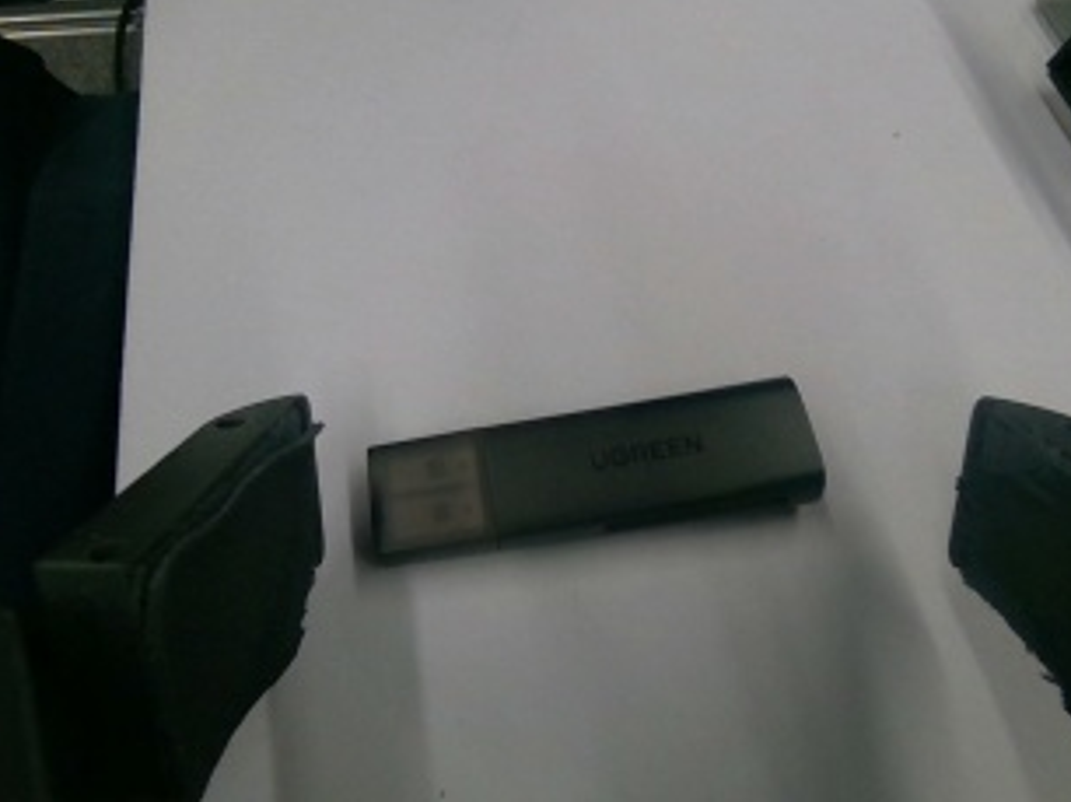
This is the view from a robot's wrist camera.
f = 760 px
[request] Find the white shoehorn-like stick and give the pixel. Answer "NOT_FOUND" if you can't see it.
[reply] NOT_FOUND
[request] What is the real-world size of the dark USB stick @ (593, 467) at its longest? Answer "NOT_FOUND" if you can't see it.
[reply] 0.062 m.
